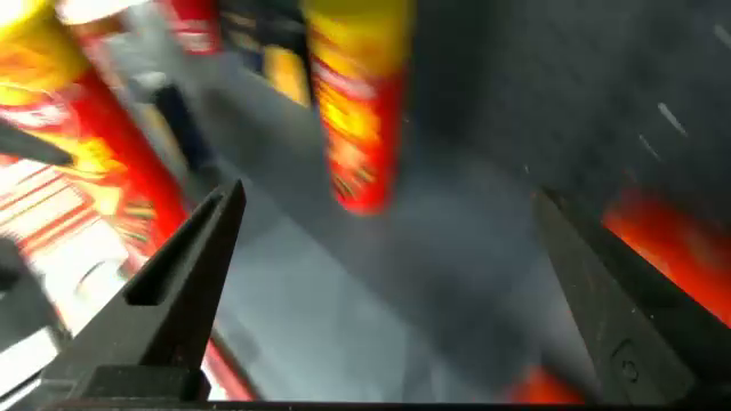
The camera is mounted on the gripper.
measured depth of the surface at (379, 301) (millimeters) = 346
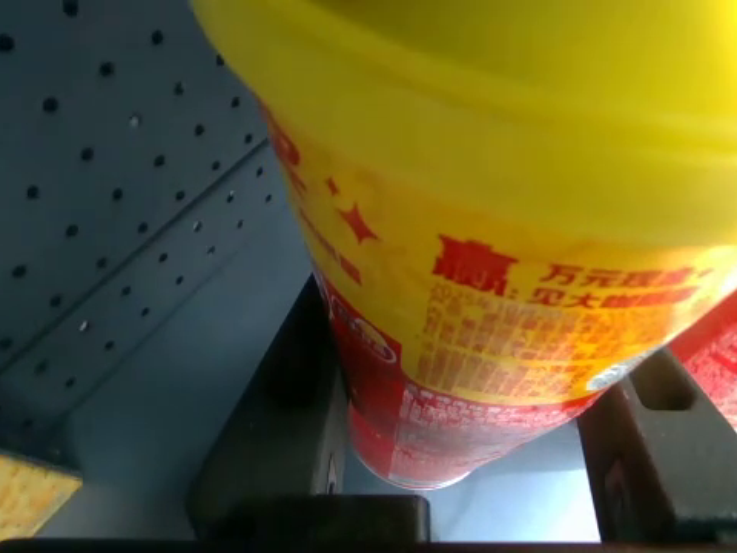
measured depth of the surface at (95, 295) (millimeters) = 249
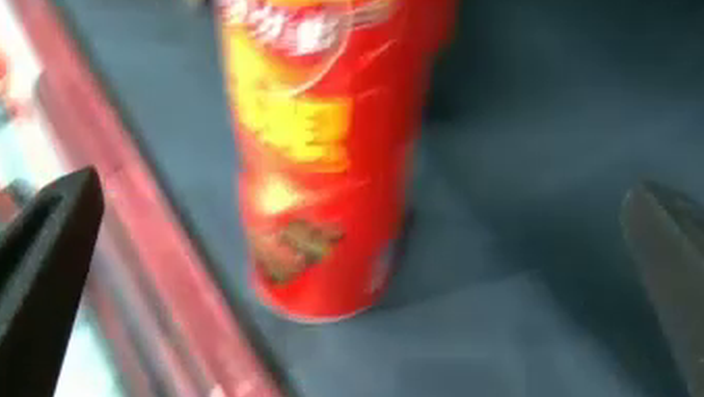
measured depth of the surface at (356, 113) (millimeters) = 209
